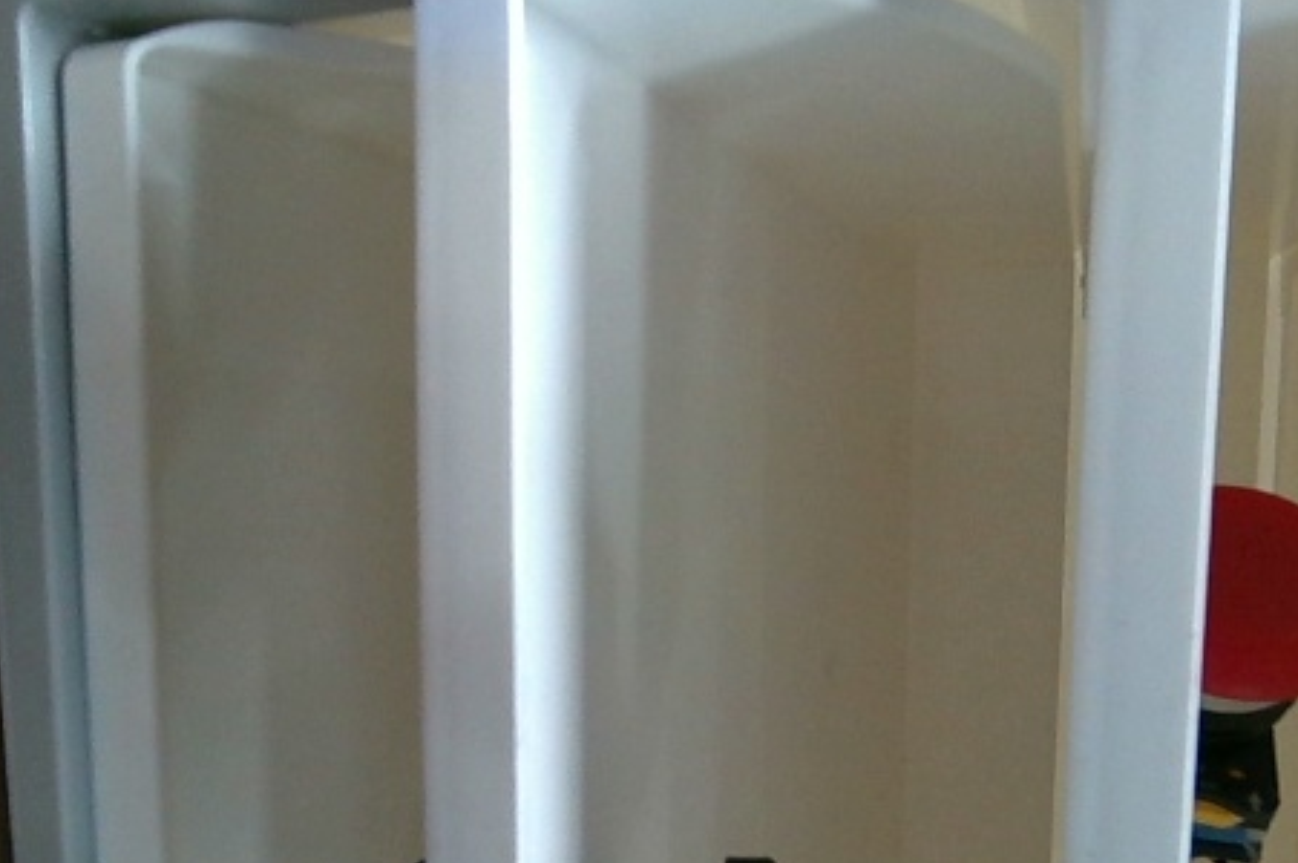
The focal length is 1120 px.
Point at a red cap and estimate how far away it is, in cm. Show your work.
Pixel: (1287, 588)
Endpoints: (1284, 701), (1297, 506)
Apparent size = √((1297 − 1284)² + (701 − 506)²) = 195 px
True size ≈ 2.9 cm
Depth = focal length × true size ÷ apparent size = 1120 × 2.9 ÷ 195 = 16.7 cm
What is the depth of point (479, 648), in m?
0.12
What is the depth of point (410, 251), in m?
0.20
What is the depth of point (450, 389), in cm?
11.3
